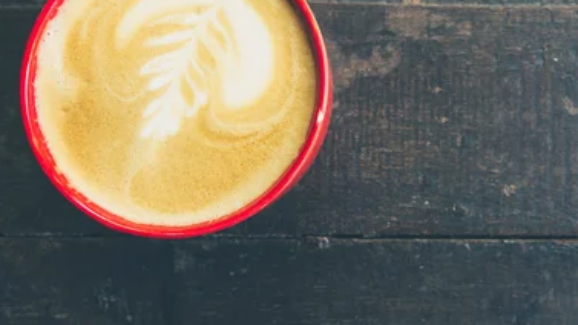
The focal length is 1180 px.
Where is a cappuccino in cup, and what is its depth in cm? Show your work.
Location: (175, 86)
Endpoints: (59, 169), (292, 3)
Span in pixels = sqrt((292 - 59)^2 + (169 - 3)^2) = 286 px
True span ≈ 9.0 cm
Distance = focal length * true span / span in pixels = 1180 * 9.0 / 286 = 37.1 cm
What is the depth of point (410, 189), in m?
0.425
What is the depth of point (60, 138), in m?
0.370
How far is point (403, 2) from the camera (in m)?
0.428
